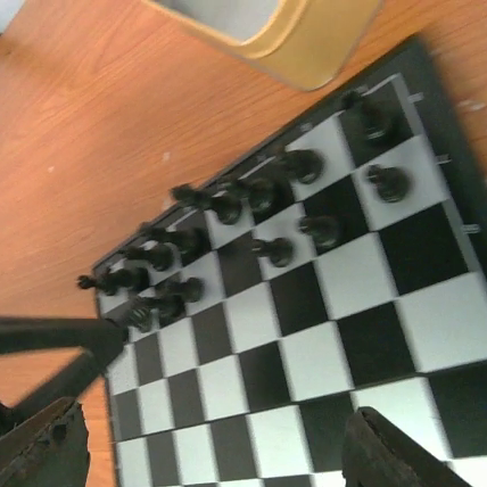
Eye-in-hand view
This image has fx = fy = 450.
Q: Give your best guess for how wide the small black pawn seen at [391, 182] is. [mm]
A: 16 mm.
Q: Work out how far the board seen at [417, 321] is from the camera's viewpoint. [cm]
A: 18.1 cm.
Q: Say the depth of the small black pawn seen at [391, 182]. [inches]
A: 7.3 in.
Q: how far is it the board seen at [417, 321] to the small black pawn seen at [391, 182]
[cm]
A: 5.8 cm.
